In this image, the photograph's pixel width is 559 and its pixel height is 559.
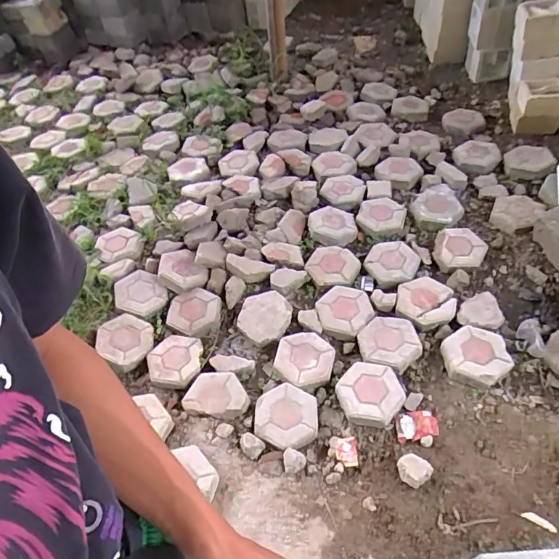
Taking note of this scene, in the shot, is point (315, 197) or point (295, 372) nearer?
point (295, 372)

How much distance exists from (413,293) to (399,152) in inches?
33.70

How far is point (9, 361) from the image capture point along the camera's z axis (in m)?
0.244

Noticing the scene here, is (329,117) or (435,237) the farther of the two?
(329,117)

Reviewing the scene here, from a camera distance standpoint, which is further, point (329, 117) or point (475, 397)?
point (329, 117)

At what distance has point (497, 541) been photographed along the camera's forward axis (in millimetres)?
1175

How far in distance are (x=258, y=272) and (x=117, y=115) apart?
139.3cm

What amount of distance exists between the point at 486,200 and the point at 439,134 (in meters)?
0.486

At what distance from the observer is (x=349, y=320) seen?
1613 millimetres

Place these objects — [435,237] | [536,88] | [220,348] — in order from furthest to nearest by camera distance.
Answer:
[536,88] > [435,237] > [220,348]

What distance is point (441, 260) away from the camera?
1735 millimetres

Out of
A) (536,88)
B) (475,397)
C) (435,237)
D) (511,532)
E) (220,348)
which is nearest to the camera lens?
(511,532)

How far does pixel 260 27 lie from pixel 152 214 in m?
1.236

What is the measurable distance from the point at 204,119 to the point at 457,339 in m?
1.607

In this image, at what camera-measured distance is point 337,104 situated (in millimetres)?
2376

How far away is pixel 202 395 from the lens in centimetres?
146.7

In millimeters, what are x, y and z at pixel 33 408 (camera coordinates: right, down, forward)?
(-144, 75, 264)

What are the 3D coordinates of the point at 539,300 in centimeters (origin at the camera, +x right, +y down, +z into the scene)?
(92.1, 7.6, 160.0)

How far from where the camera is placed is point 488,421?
53.79 inches

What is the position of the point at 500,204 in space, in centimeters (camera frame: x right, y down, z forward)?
(92.6, -31.5, 188.9)

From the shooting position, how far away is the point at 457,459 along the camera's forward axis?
4.278ft

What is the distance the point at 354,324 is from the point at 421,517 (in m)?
0.624

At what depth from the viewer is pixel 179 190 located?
2.059 metres
